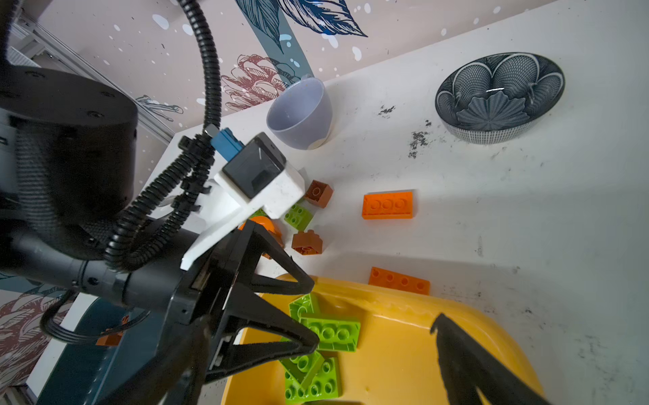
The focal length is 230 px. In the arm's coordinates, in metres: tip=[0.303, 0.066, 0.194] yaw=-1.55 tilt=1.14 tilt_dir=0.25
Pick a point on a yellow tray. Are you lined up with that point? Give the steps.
Yellow tray: at (390, 372)
Where the gripper would land if lowered straight down: (402, 353)
Offset right in the picture ≈ -0.014 m
Offset up in the picture ≈ -0.013 m
Picture right, in the arm's axes = (cos(yaw), sin(yaw)) = (cos(-1.55), sin(-1.55)) = (0.021, -1.000)
Picture up, in the arm's axes = (-sin(yaw), cos(yaw)) = (1.000, 0.021)
Move = offset right * picture right + offset up * picture up = -0.014 * (0.021, -1.000) + (-0.013) * (1.000, 0.021) = (-0.013, 0.014) m
Goal = tip + move = (0.303, 0.066) + (-0.013, 0.014) = (0.290, 0.080) m
Distance to move = sqrt((-0.013)^2 + 0.014^2) = 0.019 m
Lined up (within 0.02 m)? 0.019 < 0.02, so yes
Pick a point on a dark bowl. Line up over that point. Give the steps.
Dark bowl: at (494, 96)
Where the gripper would land if lowered straight down: (402, 353)
Offset right in the picture ≈ 0.172 m
Offset up in the picture ≈ 0.251 m
Picture right, in the arm's axes = (cos(yaw), sin(yaw)) = (cos(-1.55), sin(-1.55)) = (0.021, -1.000)
Picture up, in the arm's axes = (-sin(yaw), cos(yaw)) = (1.000, 0.021)
Move = offset right * picture right + offset up * picture up = 0.172 * (0.021, -1.000) + 0.251 * (1.000, 0.021) = (0.255, -0.167) m
Goal = tip + move = (0.303, 0.066) + (0.255, -0.167) = (0.558, -0.101) m
Distance to move = sqrt(0.255^2 + (-0.167)^2) = 0.305 m
Lined up before moving (within 0.02 m)? 0.305 >= 0.02, so no
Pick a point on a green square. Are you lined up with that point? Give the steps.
Green square: at (305, 305)
Where the gripper would land if lowered straight down: (402, 353)
Offset right in the picture ≈ -0.099 m
Offset up in the picture ≈ 0.048 m
Picture right, in the arm's axes = (cos(yaw), sin(yaw)) = (cos(-1.55), sin(-1.55)) = (0.021, -1.000)
Picture up, in the arm's axes = (-sin(yaw), cos(yaw)) = (1.000, 0.021)
Move = offset right * picture right + offset up * picture up = -0.099 * (0.021, -1.000) + 0.048 * (1.000, 0.021) = (0.046, 0.100) m
Goal = tip + move = (0.303, 0.066) + (0.046, 0.100) = (0.349, 0.166) m
Distance to move = sqrt(0.046^2 + 0.100^2) = 0.110 m
Lined up (within 0.02 m)? 0.110 >= 0.02, so no
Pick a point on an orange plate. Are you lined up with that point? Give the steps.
Orange plate: at (390, 206)
Where the gripper would land if lowered straight down: (402, 353)
Offset right in the picture ≈ 0.019 m, after correcting for the viewing angle (in raw pixels, the point is left of the landing spot)
Offset up in the picture ≈ 0.150 m
Picture right, in the arm's axes = (cos(yaw), sin(yaw)) = (cos(-1.55), sin(-1.55)) = (0.021, -1.000)
Picture up, in the arm's axes = (-sin(yaw), cos(yaw)) = (1.000, 0.021)
Move = offset right * picture right + offset up * picture up = 0.019 * (0.021, -1.000) + 0.150 * (1.000, 0.021) = (0.150, -0.016) m
Goal = tip + move = (0.303, 0.066) + (0.150, -0.016) = (0.453, 0.050) m
Distance to move = sqrt(0.150^2 + (-0.016)^2) = 0.151 m
Lined up (within 0.02 m)? 0.151 >= 0.02, so no
